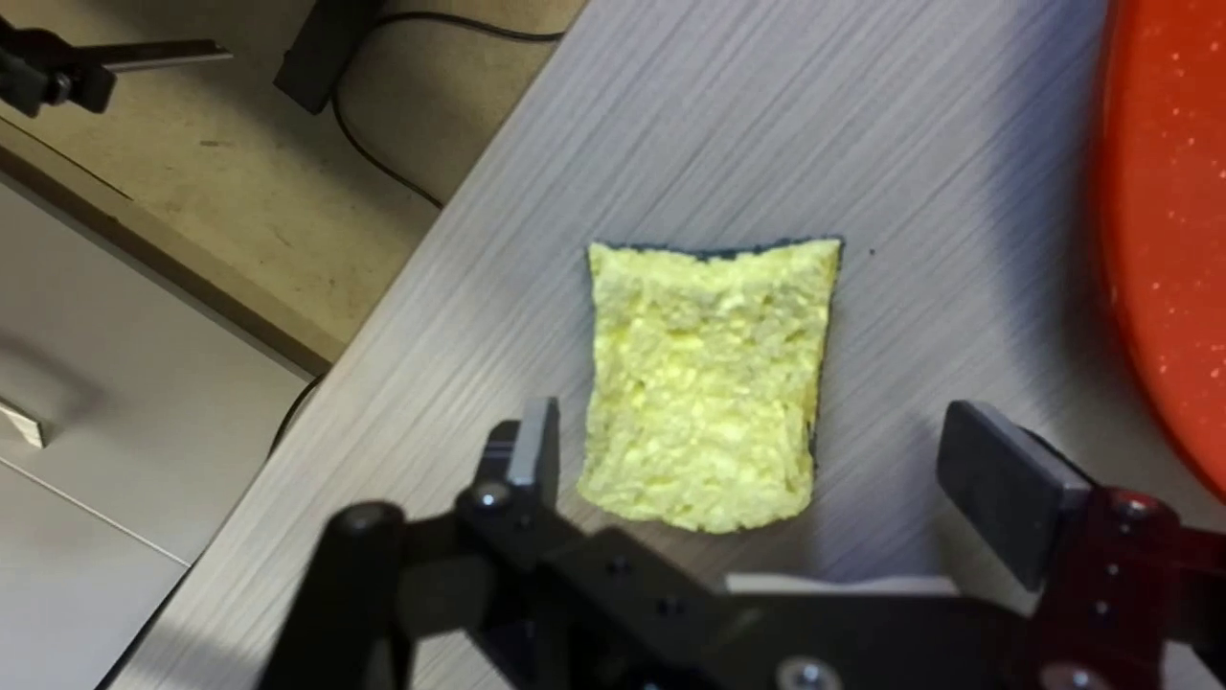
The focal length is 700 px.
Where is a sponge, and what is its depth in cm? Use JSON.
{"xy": [709, 348], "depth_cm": 14.7}
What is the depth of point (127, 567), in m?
0.764
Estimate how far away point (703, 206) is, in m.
0.151
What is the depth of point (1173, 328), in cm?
13.2
